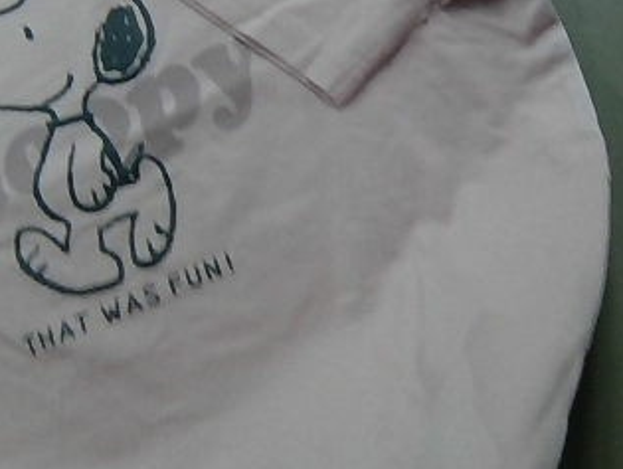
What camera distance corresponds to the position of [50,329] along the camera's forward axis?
466mm

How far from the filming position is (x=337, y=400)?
0.426 m

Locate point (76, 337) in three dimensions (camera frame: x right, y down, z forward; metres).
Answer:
(-0.113, 0.049, 0.462)

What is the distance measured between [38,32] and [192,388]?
0.203m

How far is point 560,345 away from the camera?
377 mm

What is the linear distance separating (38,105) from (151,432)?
17.5cm

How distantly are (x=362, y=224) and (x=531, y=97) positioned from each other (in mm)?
100

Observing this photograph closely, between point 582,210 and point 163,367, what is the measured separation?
0.689 feet

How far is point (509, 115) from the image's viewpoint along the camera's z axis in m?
0.422

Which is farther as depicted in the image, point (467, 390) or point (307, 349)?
point (307, 349)

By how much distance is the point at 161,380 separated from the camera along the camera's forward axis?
0.448 metres

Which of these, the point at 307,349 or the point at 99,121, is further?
the point at 99,121

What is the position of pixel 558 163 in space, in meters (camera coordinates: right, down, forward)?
(0.114, -0.033, 0.413)

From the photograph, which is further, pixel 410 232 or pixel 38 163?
pixel 38 163

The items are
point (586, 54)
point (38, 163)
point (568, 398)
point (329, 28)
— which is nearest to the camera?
point (568, 398)

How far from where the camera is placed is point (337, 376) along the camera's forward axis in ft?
1.402

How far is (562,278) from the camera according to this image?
391 millimetres

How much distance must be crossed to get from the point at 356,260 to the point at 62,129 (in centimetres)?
16.8

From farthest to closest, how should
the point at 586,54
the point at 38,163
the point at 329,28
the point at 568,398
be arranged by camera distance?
the point at 38,163, the point at 329,28, the point at 586,54, the point at 568,398

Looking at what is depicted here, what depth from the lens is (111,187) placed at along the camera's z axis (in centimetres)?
46.7

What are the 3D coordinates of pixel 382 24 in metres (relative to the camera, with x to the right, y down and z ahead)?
(0.035, -0.103, 0.443)

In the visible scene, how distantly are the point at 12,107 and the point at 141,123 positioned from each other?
7.1 centimetres

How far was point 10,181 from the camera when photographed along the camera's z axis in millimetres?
481
